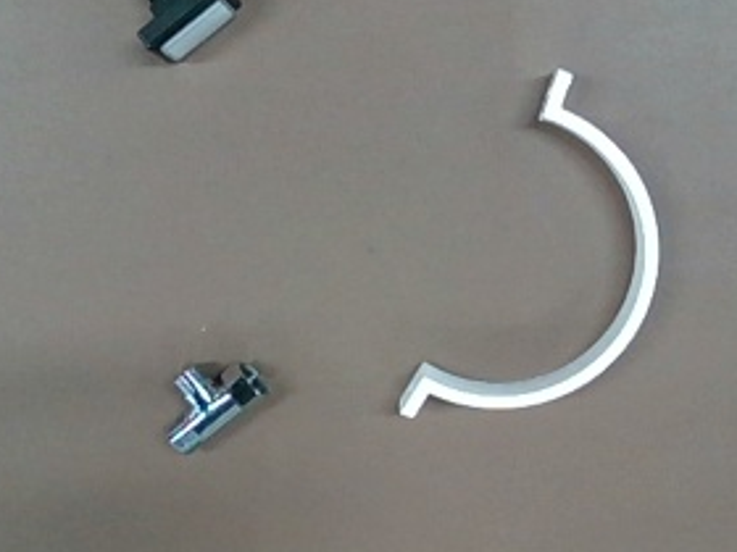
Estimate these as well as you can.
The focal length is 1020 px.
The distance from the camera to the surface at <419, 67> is 21.1 in.
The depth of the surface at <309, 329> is 21.8 in.
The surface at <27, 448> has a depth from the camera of 22.5 in.
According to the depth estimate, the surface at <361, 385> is 21.9 in from the camera.
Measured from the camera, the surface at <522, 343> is 21.6 in away.
